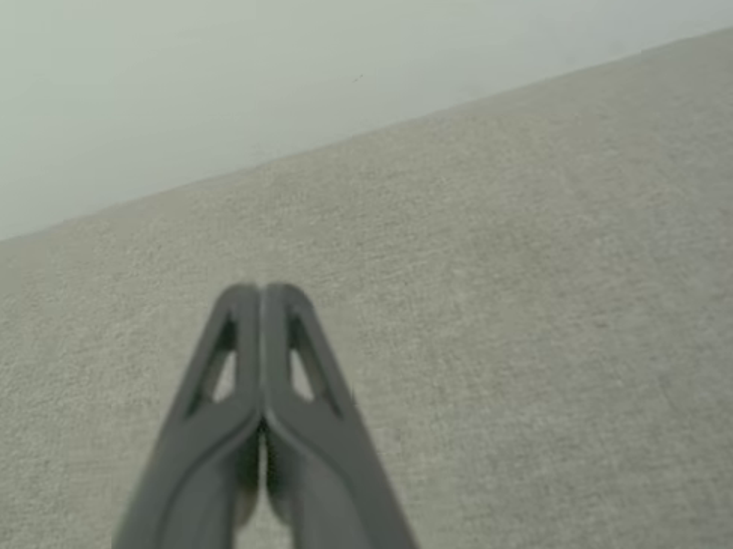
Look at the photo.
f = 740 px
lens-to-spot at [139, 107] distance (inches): 26
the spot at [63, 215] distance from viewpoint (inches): 28
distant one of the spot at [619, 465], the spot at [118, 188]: spot at [118, 188]
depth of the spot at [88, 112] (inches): 25
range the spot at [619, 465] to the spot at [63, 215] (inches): 24
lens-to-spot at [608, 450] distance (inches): 9
